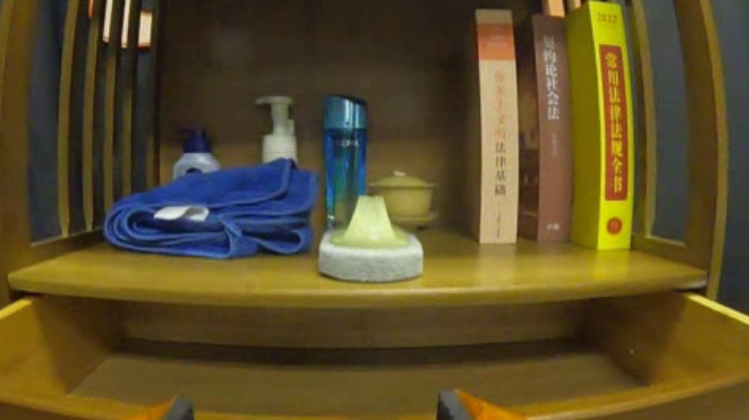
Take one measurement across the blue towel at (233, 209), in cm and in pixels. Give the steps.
Actual size ≈ 20.1 cm
Endpoints: (107, 217), (313, 204)
Size in the image = √((313 - 107)² + (217 - 204)²) = 206 px
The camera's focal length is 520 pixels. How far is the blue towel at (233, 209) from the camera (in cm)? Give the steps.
Distance from the camera = focal length × actual size / size in the image = 520 × 20.1 / 206 = 50.7 cm
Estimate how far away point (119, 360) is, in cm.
47.4
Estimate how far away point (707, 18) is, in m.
0.30
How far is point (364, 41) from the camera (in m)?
0.70
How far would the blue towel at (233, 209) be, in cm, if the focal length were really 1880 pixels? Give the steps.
Distance from the camera = focal length × actual size / size in the image = 1880 × 20.1 / 206 = 183.4 cm
